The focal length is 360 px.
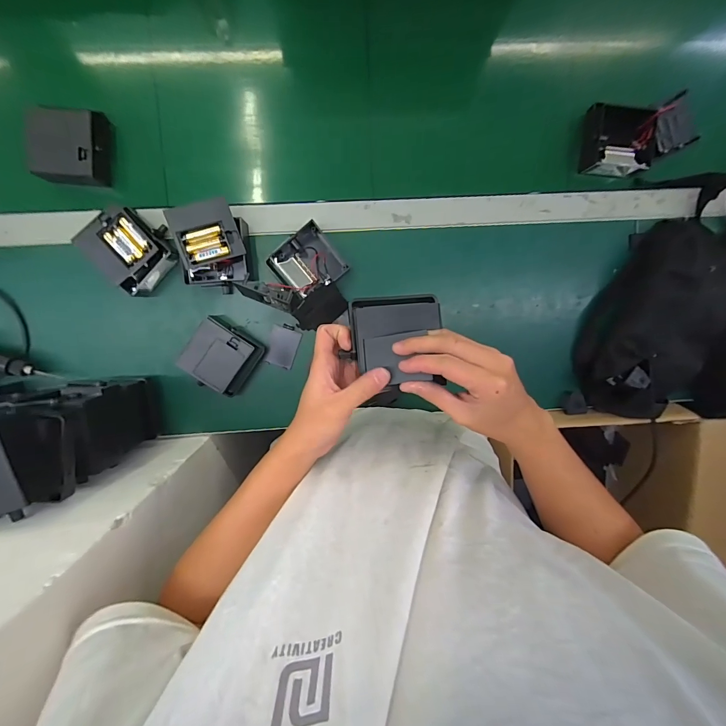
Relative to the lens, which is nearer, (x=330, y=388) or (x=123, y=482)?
(x=330, y=388)

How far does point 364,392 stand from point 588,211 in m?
0.494

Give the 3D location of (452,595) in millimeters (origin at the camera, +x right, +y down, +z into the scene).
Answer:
(58, 150, 233)

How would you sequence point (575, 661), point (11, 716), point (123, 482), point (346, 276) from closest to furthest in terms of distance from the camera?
point (575, 661)
point (11, 716)
point (123, 482)
point (346, 276)

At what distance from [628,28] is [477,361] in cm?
102.5

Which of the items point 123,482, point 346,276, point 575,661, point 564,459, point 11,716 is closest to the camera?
point 575,661

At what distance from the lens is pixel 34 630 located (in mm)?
245

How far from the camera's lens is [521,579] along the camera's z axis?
240mm

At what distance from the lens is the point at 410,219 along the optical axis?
0.551 m

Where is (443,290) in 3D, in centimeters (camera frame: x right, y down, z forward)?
(12.6, -11.4, 56.6)

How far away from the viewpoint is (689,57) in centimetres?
54.5

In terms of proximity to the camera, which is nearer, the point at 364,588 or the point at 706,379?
the point at 364,588

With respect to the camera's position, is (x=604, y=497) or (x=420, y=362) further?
(x=604, y=497)

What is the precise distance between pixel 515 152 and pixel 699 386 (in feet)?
1.642

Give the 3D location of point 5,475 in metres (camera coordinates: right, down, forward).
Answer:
(-0.315, 0.100, 0.319)

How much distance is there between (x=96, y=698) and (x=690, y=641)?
13.88 inches

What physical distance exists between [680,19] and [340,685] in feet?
4.090

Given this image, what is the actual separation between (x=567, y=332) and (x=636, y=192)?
23.5 centimetres

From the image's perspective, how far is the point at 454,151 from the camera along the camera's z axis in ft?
2.280

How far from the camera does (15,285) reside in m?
0.536

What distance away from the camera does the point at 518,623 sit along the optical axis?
214mm

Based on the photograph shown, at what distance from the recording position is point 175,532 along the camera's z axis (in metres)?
0.465

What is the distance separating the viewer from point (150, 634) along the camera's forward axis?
0.264 metres
